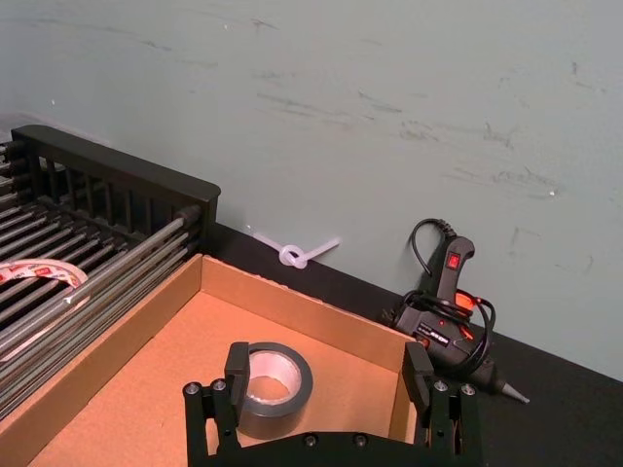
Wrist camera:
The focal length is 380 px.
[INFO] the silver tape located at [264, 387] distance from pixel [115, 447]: 9.9 centimeters
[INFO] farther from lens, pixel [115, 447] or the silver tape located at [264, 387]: The silver tape located at [264, 387]
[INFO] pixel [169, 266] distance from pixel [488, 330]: 25.8 centimeters
